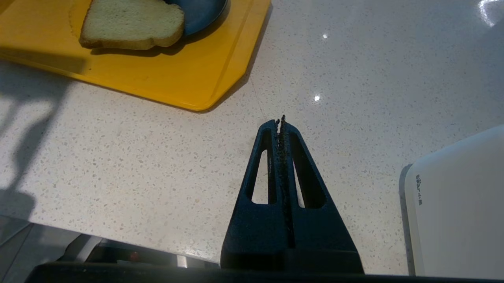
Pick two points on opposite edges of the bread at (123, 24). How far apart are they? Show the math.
True span ≈ 13.0 cm
Edges: (83, 24), (183, 24)
Span in the image = 183 − 83 = 100 px
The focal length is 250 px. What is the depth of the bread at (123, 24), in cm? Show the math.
Depth = focal length × true span ÷ span in the image = 250 × 13.0 ÷ 100 = 32.5 cm
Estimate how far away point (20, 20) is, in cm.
37.3
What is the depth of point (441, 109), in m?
0.362
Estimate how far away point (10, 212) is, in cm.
27.0
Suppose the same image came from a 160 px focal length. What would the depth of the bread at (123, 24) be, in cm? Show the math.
Depth = focal length × true span ÷ span in the image = 160 × 13.0 ÷ 100 = 20.8 cm
